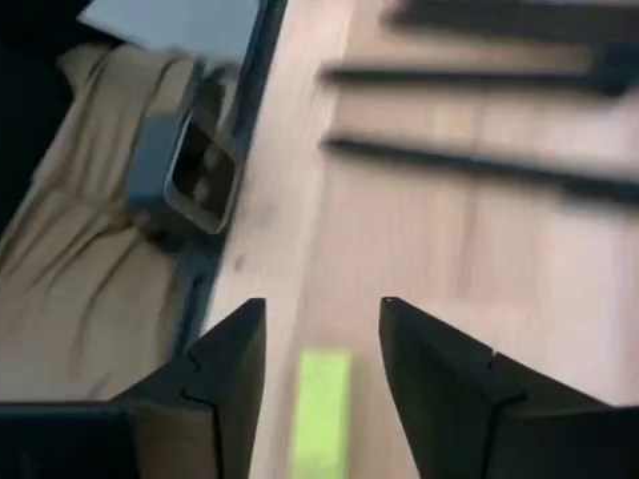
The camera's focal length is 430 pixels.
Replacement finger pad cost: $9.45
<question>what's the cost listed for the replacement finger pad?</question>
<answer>The replacement finger pad costs $9.45.</answer>
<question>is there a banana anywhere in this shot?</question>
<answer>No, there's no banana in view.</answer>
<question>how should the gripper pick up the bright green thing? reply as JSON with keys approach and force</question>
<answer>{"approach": "center it between the two fingers, lower slowly, then close on its long sides", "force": "start light and increase only if it slips"}</answer>
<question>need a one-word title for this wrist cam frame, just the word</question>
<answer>Workbench</answer>
<question>How far away from the viewer does the yellow-green block at (321, 413) sit?</question>
<answer>16.6 centimetres</answer>
